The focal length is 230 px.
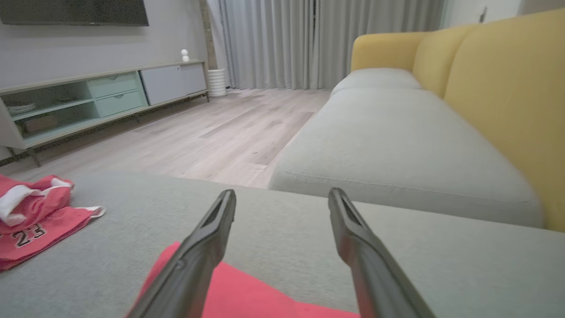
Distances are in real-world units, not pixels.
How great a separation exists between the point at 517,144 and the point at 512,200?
9.44 inches

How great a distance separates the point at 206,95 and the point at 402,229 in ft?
9.965

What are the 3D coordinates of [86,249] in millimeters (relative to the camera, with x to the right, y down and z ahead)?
(-247, 113, 269)

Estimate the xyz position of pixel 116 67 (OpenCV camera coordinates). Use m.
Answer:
(-1.571, -0.873, 2.186)

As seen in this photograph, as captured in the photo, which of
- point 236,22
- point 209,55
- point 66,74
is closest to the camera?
point 66,74

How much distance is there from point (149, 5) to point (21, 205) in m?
2.911

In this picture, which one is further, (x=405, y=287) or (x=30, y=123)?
(x=30, y=123)

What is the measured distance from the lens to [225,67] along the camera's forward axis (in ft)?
12.300

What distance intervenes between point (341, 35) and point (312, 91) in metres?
0.776

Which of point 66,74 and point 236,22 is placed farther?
point 236,22

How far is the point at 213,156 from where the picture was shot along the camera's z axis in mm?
1454

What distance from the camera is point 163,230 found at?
0.971ft

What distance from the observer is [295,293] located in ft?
0.673

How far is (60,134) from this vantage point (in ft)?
5.000

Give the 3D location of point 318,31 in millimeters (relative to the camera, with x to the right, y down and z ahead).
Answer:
(487, -1711, 3218)

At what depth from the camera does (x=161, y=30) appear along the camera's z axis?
8.599 ft

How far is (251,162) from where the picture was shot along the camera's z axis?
1.352 metres

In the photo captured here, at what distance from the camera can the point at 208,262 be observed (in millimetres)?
71

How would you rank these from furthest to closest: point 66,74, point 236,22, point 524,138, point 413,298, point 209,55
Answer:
point 236,22 > point 209,55 > point 66,74 > point 524,138 > point 413,298

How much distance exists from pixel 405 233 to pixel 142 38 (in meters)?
2.983

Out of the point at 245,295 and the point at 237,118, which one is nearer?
the point at 245,295

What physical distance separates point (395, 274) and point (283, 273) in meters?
0.185

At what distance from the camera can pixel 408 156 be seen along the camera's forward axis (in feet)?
1.703
